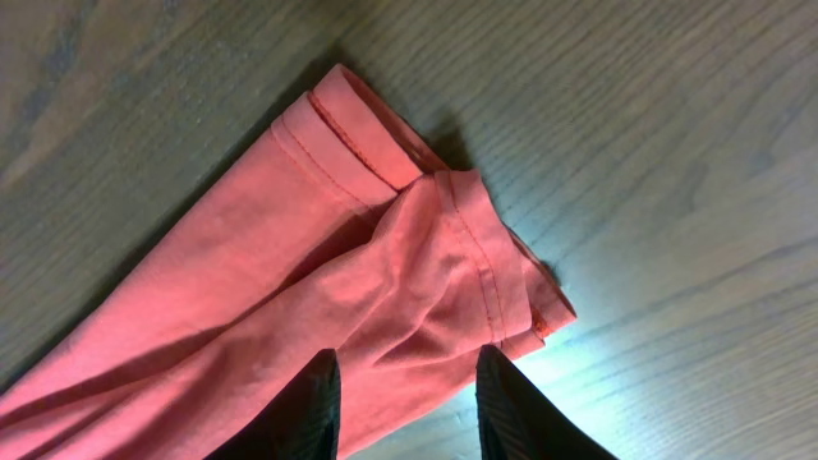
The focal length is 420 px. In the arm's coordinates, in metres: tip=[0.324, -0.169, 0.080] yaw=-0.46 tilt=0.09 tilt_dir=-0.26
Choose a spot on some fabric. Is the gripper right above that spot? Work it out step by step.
Fabric: at (345, 251)
Where the gripper would land: (390, 241)
Error right in the picture ≈ -0.018 m
Error up in the picture ≈ -0.010 m
Picture right, in the arm's axes = (cos(yaw), sin(yaw)) = (cos(-0.46), sin(-0.46)) = (0.896, -0.444)
Picture up, in the arm's axes = (-sin(yaw), cos(yaw)) = (0.444, 0.896)
Move = error right × picture right + error up × picture up = -0.018 × (0.896, -0.444) + (-0.010) × (0.444, 0.896) = (-0.021, -0.001) m
New position = tip + move = (0.324, -0.169) + (-0.021, -0.001) = (0.303, -0.170) m
Length of the move = √((-0.021)² + (-0.001)²) = 0.021 m
Lined up (within 0.02 m)? 0.021 ≥ 0.02, so no
